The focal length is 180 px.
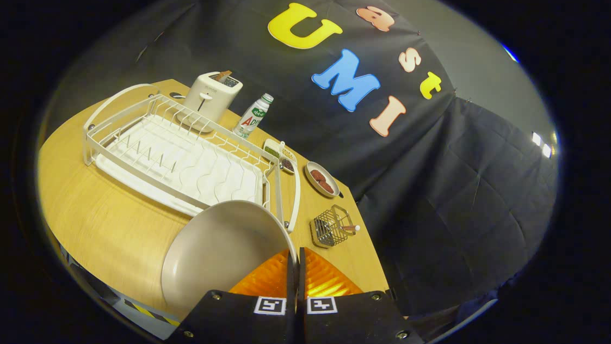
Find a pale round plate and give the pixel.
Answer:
[214,255]

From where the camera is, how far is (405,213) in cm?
96.9

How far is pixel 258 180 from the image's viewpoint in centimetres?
44.7

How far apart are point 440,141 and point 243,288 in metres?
1.376

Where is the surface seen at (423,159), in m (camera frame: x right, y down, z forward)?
(0.805, -0.110, 1.032)

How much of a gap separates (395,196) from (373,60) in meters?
0.970

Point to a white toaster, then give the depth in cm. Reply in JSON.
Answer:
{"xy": [211, 94], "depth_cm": 35.7}

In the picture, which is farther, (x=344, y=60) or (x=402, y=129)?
(x=402, y=129)

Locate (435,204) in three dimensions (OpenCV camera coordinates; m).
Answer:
(0.777, 0.211, 0.839)

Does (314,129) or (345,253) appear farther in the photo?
(314,129)

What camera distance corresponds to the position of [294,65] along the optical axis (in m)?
0.702

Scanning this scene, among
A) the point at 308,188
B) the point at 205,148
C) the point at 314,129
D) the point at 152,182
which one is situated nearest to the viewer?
the point at 152,182

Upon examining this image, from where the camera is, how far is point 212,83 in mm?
349

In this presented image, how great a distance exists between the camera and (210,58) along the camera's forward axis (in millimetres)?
553

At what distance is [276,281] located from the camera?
0.287 ft

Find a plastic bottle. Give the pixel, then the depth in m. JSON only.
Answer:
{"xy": [253, 116], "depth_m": 0.490}

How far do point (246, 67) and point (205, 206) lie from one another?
750mm

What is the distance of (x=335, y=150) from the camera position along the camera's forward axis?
3.417 ft

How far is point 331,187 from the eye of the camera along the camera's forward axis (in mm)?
759

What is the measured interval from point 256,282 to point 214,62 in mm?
894

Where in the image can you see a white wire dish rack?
(176, 157)

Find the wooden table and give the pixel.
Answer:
(110, 216)

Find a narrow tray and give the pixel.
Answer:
(280, 155)
